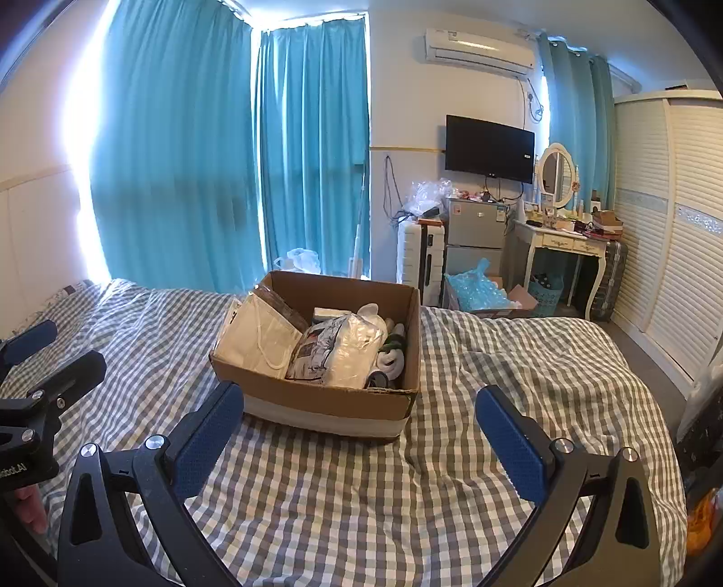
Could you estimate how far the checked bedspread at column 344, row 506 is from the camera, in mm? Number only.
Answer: 229
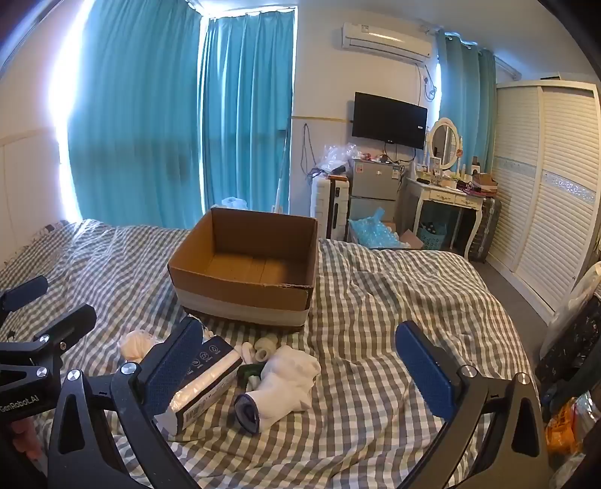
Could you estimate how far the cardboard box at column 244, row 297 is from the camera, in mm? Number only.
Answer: 307
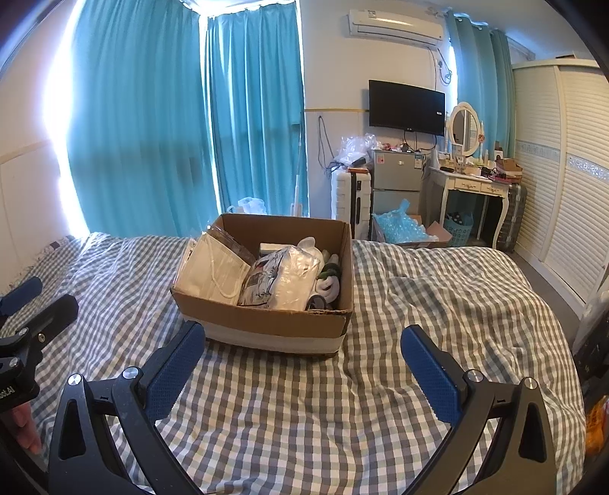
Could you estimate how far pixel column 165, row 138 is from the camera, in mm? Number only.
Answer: 1286
